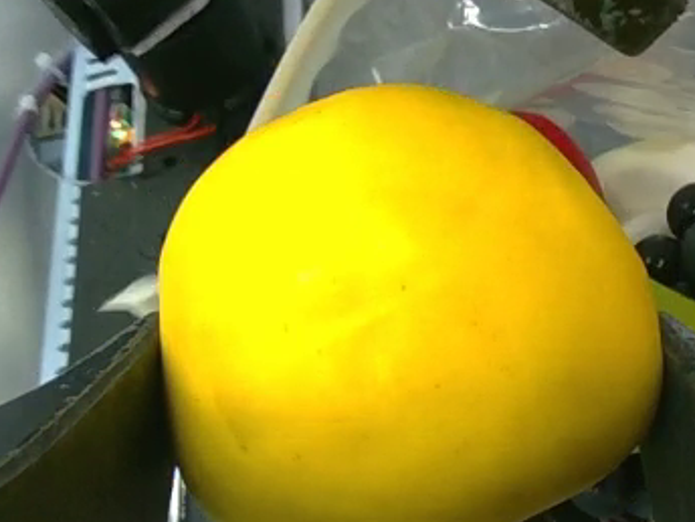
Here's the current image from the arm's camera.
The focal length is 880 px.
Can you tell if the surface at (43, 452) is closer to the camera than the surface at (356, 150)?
Yes

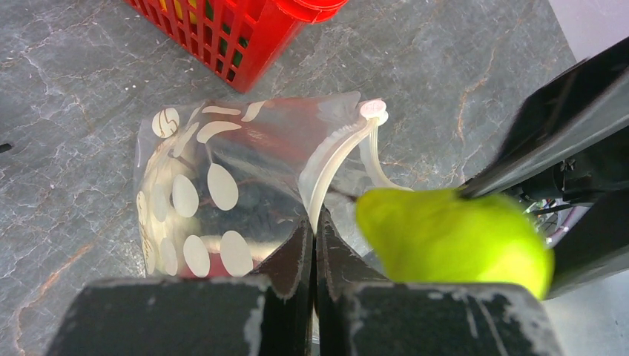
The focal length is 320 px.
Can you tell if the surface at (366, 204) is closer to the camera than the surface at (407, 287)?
No

